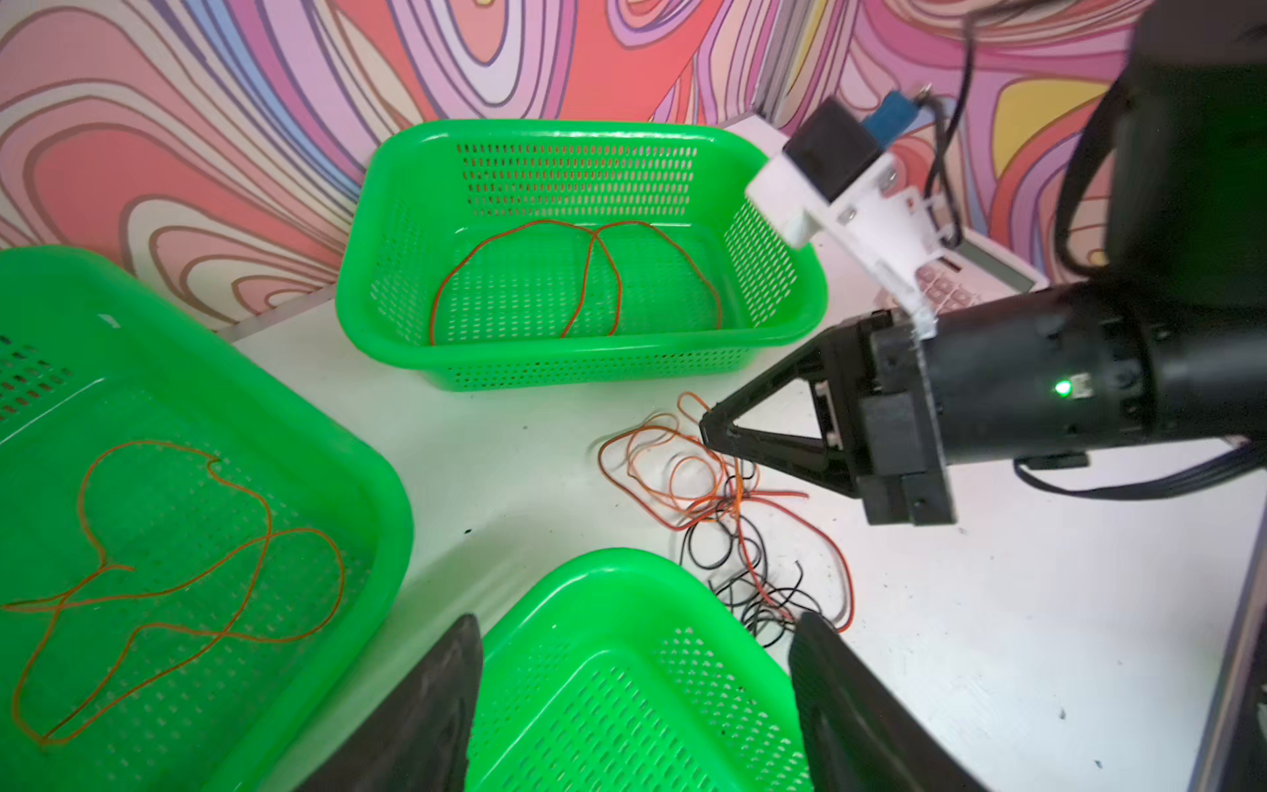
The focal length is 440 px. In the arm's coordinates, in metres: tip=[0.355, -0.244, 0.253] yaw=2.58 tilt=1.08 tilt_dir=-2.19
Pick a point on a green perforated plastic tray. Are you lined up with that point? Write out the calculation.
Green perforated plastic tray: at (631, 691)
Spot straight below the gripper: (594, 698)
Offset right in the image ≈ 0.023 m
Offset up in the image ≈ 0.003 m
Image right, in the arm's axes = (cos(yaw), sin(yaw)) = (cos(2.58), sin(2.58)) = (-0.846, 0.533)
Image up, in the arm's axes = (-sin(yaw), cos(yaw)) = (-0.533, -0.846)
Move = offset right × image right + offset up × image up = 0.023 × (-0.846, 0.533) + 0.003 × (-0.533, -0.846) = (-0.021, 0.010) m
Goal = tip + move = (0.355, -0.244) + (-0.021, 0.010) = (0.334, -0.234) m
Distance to move = √((-0.021)² + 0.010²) = 0.023 m
Lined up (within 0.02 m)? 0.023 ≥ 0.02, so no
